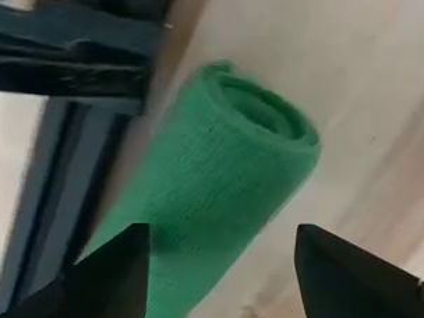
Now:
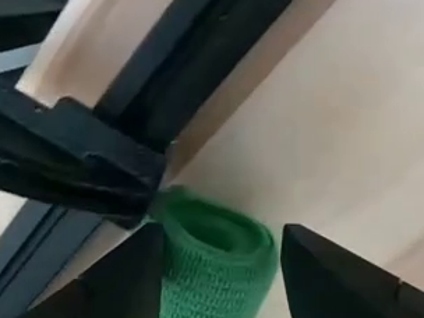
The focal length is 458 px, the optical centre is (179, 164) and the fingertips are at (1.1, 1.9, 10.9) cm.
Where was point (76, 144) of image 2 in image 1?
[61, 36]
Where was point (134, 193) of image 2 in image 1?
[134, 68]
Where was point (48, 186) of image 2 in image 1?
[44, 76]
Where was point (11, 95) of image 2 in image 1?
out of view
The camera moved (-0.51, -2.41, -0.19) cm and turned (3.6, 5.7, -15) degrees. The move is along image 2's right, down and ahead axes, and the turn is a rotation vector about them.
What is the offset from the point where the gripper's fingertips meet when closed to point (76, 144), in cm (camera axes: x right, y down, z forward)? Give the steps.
Match in image 1: (61, 36)
Lens distortion: small
Corrected for the turn = (61, 36) rotated by (-3.6, -5.7, 15) degrees = (48, 31)
Parallax in y = 31 − 144 = -113 px
Pixels from centre = 31 − 164 = -133 px
Depth = (focal length × move down − pixels from centre × move ahead) ÷ parallax = (458 × (-2.41) − (-133) × (-0.19)) ÷ (-113) = (-1103.78 − 25.27) ÷ (-113) = -1129.05 ÷ (-113) = 10.0 cm
Right of the camera = (x − centre x) × depth ÷ focal length = (76 − 179) × 10.0 ÷ 458 = -2.2 cm
Down from the camera = (y − centre y) × depth ÷ focal length = (144 − 164) × 10.0 ÷ 458 = -0.4 cm
From the fingertips = (right, down, depth) − fingertips = (-2.2, -0.4, 10.0) − (1.1, 1.9, 10.9) = (-3.3, -2.3, -0.9) cm
Between the fingers? no
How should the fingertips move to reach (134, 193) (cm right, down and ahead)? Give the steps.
Match in image 1: (134, 68)
Lens distortion: small
Corrected for the turn = (134, 68) rotated by (-3.6, -5.7, 15) degrees = (112, 82)
Parallax in y = 82 − 193 = -111 px
Pixels from centre = 82 − 164 = -82 px
Depth = (focal length × move down − pixels from centre × move ahead) ÷ parallax = (458 × (-2.41) − (-82) × (-0.19)) ÷ (-111) = (-1103.78 − 15.58) ÷ (-111) = -1119.36 ÷ (-111) = 10.1 cm
Right of the camera = (x − centre x) × depth ÷ focal length = (134 − 179) × 10.1 ÷ 458 = -1.0 cm
Down from the camera = (y − centre y) × depth ÷ focal length = (193 − 164) × 10.1 ÷ 458 = 0.6 cm
From the fingertips = (right, down, depth) − fingertips = (-1.0, 0.6, 10.1) − (1.1, 1.9, 10.9) = (-2.1, -1.3, -0.8) cm
Between the fingers? maybe
